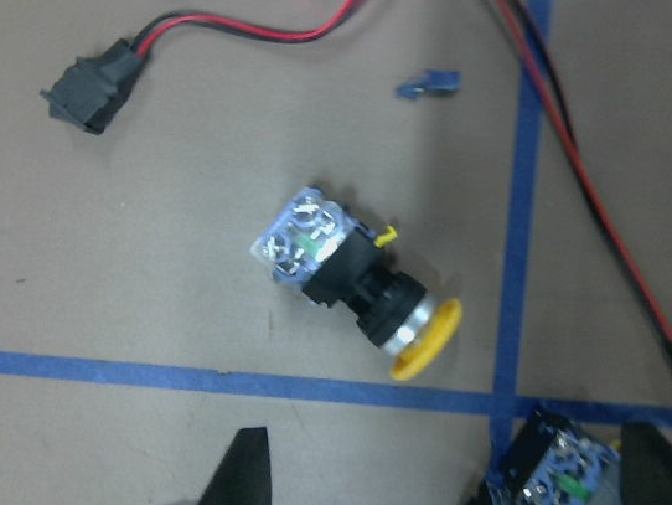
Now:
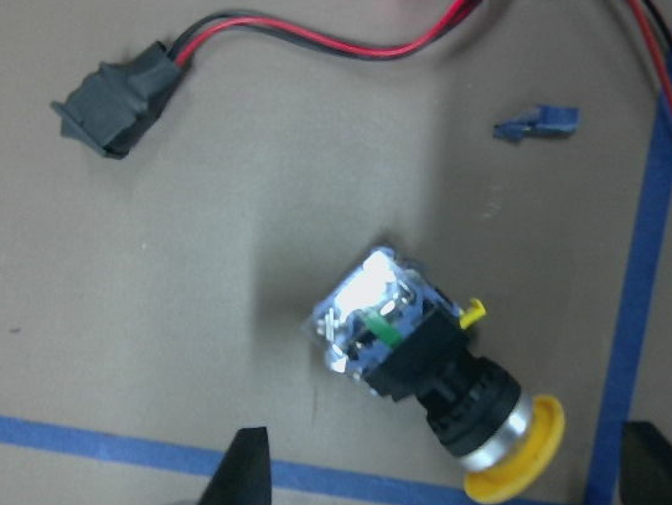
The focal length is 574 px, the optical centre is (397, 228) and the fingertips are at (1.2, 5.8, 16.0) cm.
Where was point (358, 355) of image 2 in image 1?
[296, 271]
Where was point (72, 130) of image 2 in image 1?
[58, 112]
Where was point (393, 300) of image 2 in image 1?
[320, 227]
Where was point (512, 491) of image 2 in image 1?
[420, 365]
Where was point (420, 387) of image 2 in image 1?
[346, 293]
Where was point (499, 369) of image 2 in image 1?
[410, 279]
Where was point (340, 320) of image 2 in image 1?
[280, 245]
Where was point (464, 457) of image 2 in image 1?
[383, 344]
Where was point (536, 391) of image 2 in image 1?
[445, 298]
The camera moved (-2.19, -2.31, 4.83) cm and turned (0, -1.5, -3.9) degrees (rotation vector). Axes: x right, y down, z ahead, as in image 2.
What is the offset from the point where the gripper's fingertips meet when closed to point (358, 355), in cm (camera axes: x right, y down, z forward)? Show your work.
Same point in image 1: (296, 271)
Lens distortion: small
With the camera's turn undone = (296, 271) rotated by (0, 1.5, 3.9) degrees = (309, 264)
Parallax in y = 264 − 355 = -91 px
Pixels from centre = 264 − 228 = 36 px
Depth = (focal length × move down − pixels from centre × move ahead) / parallax = (574 × (-2.31) − 36 × 4.83) / (-91) = (-1325.94 − 173.88) / (-91) = -1499.82 / (-91) = 16.5 cm
Right of the camera = (x − centre x) × depth / focal length = (358 − 397) × 16.5 / 574 = -1.1 cm
Down from the camera = (y − centre y) × depth / focal length = (355 − 228) × 16.5 / 574 = 3.7 cm
From the fingertips = (right, down, depth) − fingertips = (-1.1, 3.7, 16.5) − (1.2, 5.8, 16.0) = (-2.3, -2.1, 0.5) cm
If I closed now, would that point be between the fingertips? no
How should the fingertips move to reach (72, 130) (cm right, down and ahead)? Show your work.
Same point in image 1: (58, 112)
Lens distortion: small
With the camera's turn undone = (58, 112) rotated by (0, 1.5, 3.9) degrees = (86, 92)
Parallax in y = 92 − 130 = -38 px
Pixels from centre = 92 − 228 = -136 px
Depth = (focal length × move down − pixels from centre × move ahead) / parallax = (574 × (-2.31) − (-136) × 4.83) / (-38) = (-1325.94 − (-656.88)) / (-38) = -669.06 / (-38) = 17.6 cm
Right of the camera = (x − centre x) × depth / focal length = (72 − 397) × 17.6 / 574 = -10.0 cm
Down from the camera = (y − centre y) × depth / focal length = (130 − 228) × 17.6 / 574 = -3.0 cm
From the fingertips = (right, down, depth) − fingertips = (-10.0, -3.0, 17.6) − (1.2, 5.8, 16.0) = (-11.2, -8.8, 1.6) cm
If I closed now, would that point be between the fingertips? no
